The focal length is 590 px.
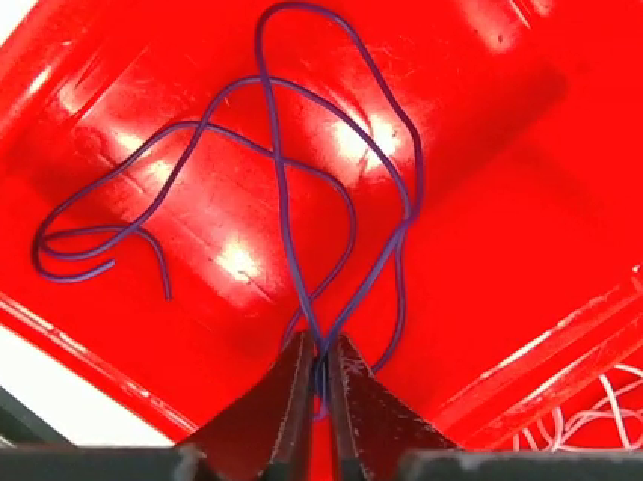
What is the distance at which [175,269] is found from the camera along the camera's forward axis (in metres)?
0.199

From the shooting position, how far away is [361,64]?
6.84 inches

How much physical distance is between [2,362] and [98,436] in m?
0.047

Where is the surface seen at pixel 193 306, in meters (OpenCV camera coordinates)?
(-0.044, 0.023, 0.206)

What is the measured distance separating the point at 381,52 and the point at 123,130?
7.9 cm

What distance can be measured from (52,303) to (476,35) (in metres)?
0.143

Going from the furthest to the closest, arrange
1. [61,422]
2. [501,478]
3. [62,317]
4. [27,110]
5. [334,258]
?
1. [61,422]
2. [334,258]
3. [62,317]
4. [27,110]
5. [501,478]

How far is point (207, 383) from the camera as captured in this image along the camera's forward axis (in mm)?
196

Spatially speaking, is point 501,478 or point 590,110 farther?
point 590,110

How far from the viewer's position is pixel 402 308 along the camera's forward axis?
8.11 inches

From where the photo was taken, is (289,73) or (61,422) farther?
(61,422)

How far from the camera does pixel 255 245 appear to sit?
0.646 ft

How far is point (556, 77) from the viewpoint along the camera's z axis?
0.176 m

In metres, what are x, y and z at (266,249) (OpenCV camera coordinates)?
(-0.018, 0.003, 0.197)

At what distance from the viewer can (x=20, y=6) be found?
0.164 m

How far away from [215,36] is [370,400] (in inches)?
4.62

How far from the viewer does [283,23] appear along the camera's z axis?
168mm

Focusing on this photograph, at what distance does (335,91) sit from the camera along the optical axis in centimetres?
17.7

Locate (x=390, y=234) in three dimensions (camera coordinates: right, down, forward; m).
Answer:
(0.023, -0.002, 0.196)

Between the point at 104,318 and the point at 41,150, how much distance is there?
2.14 inches

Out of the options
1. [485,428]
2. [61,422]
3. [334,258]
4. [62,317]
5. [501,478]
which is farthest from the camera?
[61,422]

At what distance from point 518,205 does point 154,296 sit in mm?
124
